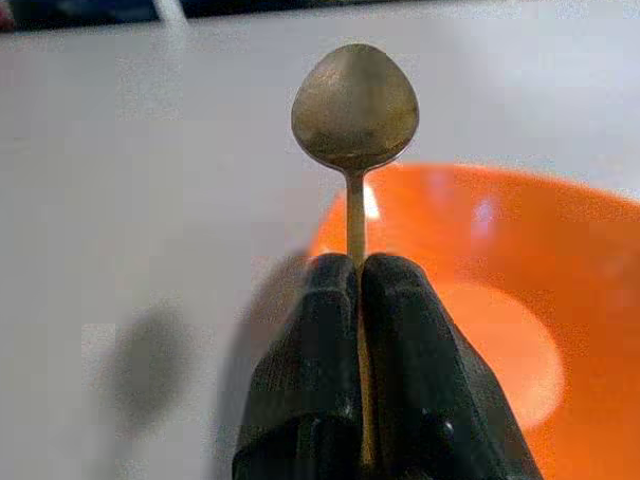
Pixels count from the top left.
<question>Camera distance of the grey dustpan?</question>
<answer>No grey dustpan in this image.</answer>
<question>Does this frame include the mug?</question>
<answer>No.</answer>
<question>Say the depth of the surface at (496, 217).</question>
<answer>0.231m.</answer>
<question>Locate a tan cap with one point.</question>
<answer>Tan cap not found.</answer>
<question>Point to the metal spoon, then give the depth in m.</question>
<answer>(355, 111), 0.133m</answer>
